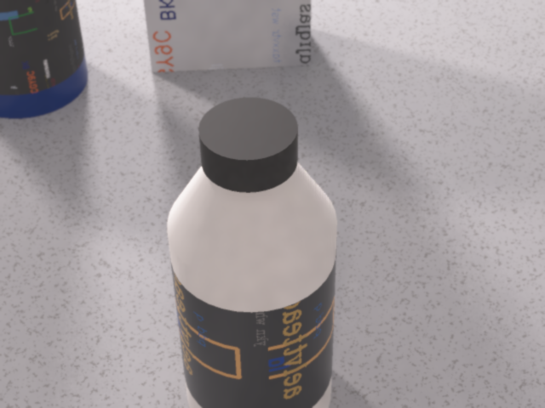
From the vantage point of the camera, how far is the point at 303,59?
1.829 ft

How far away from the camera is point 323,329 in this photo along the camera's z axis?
1.180 ft

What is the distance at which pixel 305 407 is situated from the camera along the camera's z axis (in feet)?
1.244

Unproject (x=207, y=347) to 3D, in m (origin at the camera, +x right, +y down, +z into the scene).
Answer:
(-0.022, 0.048, 0.354)

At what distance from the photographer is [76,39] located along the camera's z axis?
20.84 inches

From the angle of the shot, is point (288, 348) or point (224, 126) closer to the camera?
point (224, 126)

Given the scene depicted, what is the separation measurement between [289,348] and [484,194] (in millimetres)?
172

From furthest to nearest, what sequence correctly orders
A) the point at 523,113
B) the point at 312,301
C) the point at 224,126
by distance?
the point at 523,113, the point at 312,301, the point at 224,126

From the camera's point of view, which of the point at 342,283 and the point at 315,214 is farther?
the point at 342,283

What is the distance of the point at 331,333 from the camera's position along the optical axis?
37.3 centimetres

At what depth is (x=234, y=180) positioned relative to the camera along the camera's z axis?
1.031ft

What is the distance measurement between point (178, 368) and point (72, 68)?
0.188m

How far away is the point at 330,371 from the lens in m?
0.389

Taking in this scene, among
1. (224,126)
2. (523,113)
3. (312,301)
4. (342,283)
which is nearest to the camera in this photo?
(224,126)

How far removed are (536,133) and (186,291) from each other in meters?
0.243

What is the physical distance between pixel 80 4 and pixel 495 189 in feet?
0.879

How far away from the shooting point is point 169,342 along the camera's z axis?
16.75 inches

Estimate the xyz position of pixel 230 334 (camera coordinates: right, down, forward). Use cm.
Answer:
(-1.4, 4.2, 34.4)

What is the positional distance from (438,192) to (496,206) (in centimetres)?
2.7

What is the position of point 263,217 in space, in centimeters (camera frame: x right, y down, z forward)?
(-0.3, 0.4, 32.1)

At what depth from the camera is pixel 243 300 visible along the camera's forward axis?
0.331 m

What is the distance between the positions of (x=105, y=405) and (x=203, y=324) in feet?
0.261
